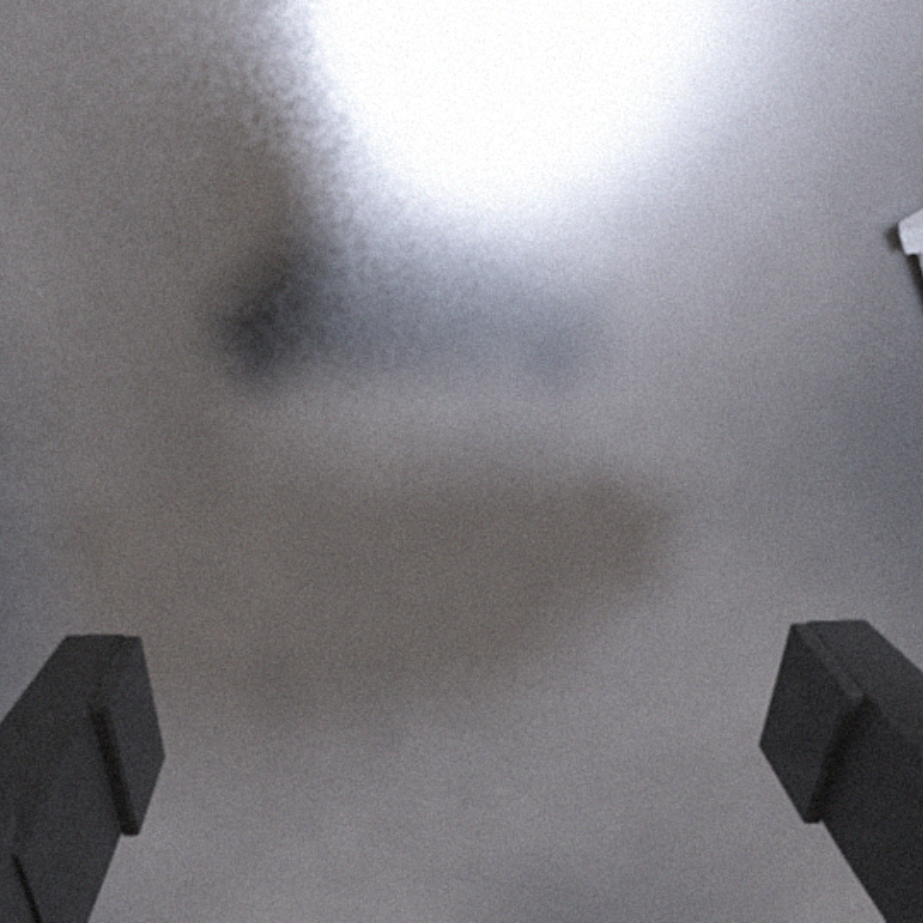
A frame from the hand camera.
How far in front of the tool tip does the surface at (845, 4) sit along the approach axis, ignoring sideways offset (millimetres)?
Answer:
Around 81 millimetres to go.
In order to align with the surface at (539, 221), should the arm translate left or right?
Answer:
Easy: right.
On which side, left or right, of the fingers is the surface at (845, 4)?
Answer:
The surface at (845, 4)? right.
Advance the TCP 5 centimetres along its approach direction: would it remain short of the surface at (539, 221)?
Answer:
yes
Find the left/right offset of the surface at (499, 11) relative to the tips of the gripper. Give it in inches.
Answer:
Looks like 0.4 inches to the right.
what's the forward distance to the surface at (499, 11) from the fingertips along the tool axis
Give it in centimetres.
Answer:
8.0 centimetres in the pointing direction.
